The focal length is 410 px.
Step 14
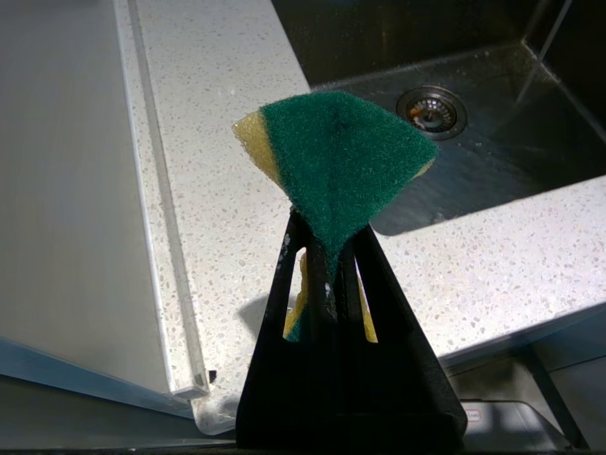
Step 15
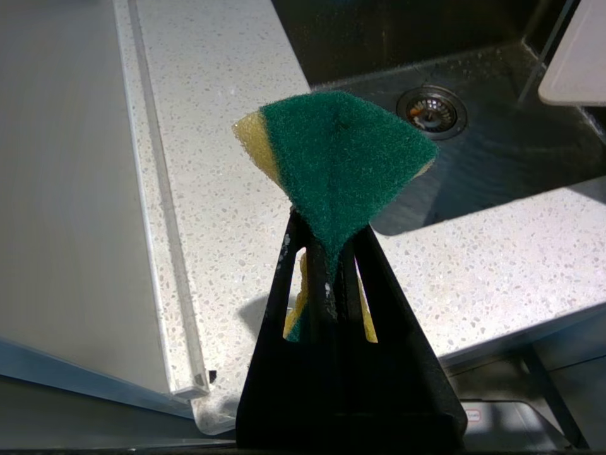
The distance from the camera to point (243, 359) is 29.3cm.
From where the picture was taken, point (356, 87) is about 71.7cm away.
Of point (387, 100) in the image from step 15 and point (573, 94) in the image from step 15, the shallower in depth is point (573, 94) in the image from step 15.
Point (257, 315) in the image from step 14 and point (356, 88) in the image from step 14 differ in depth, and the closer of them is point (257, 315) in the image from step 14.
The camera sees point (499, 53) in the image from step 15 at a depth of 76.4cm.
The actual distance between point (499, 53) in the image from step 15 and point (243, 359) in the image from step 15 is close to 74.3cm.
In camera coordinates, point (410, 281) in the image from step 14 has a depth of 31.6cm.
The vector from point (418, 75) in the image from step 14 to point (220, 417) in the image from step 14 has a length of 66.1cm.
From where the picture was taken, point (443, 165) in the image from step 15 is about 65.5cm away.
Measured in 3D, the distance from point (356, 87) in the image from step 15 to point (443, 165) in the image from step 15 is 20.4cm.
